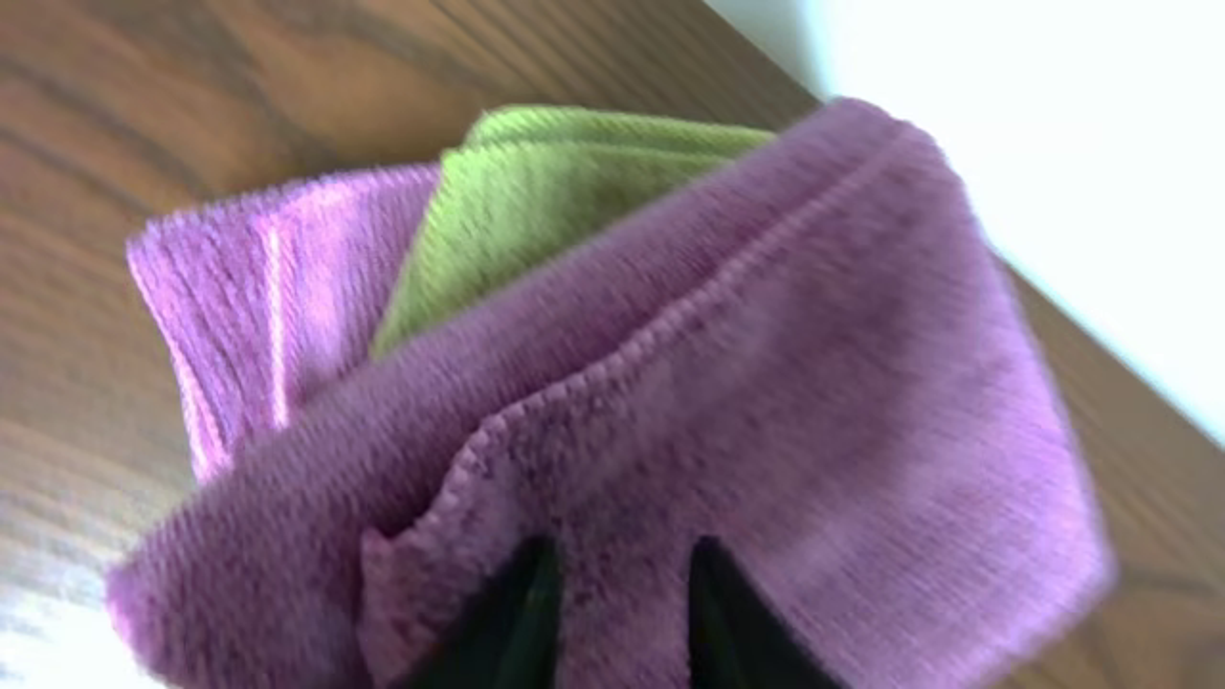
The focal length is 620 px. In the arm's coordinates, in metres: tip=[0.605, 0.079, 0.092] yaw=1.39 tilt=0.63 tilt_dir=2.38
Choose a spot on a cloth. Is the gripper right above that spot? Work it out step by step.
Cloth: pixel (265, 268)
Spot straight below the gripper: (492, 476)
Error right in the picture ~ -0.056 m
Error up in the picture ~ 0.051 m
Picture right, in the arm's axes = (cos(yaw), sin(yaw)) = (cos(1.39), sin(1.39)) = (0.180, 0.984)
Picture up, in the arm's axes = (-sin(yaw), cos(yaw)) = (-0.984, 0.180)
Move = error right * picture right + error up * picture up = -0.056 * (0.180, 0.984) + 0.051 * (-0.984, 0.180) = (-0.060, -0.046) m
Target = tip + move = (0.605, 0.079) + (-0.060, -0.046) = (0.545, 0.033) m
Length of the move = sqrt((-0.060)**2 + (-0.046)**2) = 0.076 m
Lined up (within 0.02 m)? 0.076 >= 0.02, so no
